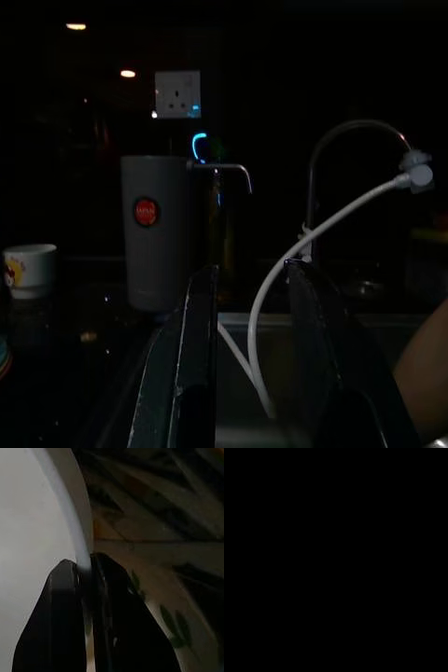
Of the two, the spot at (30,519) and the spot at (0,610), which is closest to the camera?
The spot at (30,519)
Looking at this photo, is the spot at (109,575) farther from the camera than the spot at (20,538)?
No
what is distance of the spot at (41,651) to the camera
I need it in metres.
Around 0.07 m
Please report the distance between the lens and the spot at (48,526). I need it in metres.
Around 0.13 m
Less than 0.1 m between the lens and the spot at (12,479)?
No
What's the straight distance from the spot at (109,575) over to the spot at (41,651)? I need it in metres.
Around 0.02 m
